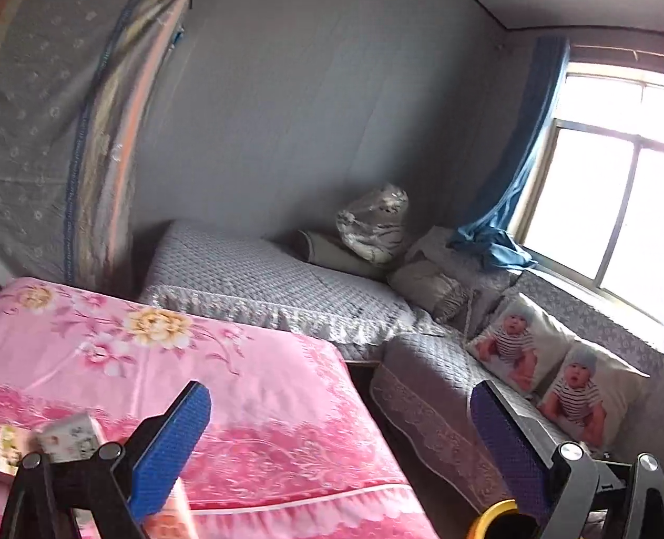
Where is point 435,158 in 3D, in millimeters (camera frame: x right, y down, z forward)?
(783, -862, 2290)

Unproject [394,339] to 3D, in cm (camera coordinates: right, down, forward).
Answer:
(24.9, 27.8, 126.1)

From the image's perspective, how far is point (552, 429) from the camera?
858 mm

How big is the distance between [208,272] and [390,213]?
119.8cm

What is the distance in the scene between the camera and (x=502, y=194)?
1.720 metres

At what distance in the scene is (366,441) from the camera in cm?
41.6

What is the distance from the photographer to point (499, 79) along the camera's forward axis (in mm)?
2128

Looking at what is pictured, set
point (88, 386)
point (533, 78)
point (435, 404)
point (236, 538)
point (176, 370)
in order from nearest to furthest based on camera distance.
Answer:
point (236, 538) → point (88, 386) → point (176, 370) → point (435, 404) → point (533, 78)

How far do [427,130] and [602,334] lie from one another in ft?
5.914

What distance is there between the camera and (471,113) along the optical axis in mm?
2264

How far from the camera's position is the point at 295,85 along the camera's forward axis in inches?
67.10

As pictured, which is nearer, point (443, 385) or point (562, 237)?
point (443, 385)

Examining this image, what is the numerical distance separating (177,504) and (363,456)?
0.824 feet

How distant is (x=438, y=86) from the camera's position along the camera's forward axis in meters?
2.064

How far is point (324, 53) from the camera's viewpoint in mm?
1680

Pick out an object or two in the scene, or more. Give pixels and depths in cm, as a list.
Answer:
- yellow-rimmed bin (478, 533): 30.4 cm
- table (289, 370): 52.7 cm

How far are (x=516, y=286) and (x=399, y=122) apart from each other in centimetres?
133.7

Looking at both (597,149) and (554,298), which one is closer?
(554,298)
